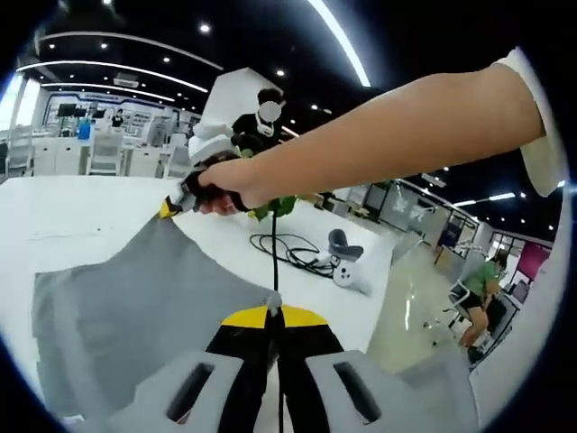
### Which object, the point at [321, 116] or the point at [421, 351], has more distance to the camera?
The point at [321, 116]

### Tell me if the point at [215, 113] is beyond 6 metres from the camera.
Nope

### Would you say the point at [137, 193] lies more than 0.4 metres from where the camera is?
Yep

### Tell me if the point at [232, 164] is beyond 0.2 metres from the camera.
Yep

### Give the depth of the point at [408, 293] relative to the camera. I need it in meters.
2.42 metres

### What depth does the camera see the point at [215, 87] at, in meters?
3.19 metres

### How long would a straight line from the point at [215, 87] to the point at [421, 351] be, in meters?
5.44 metres

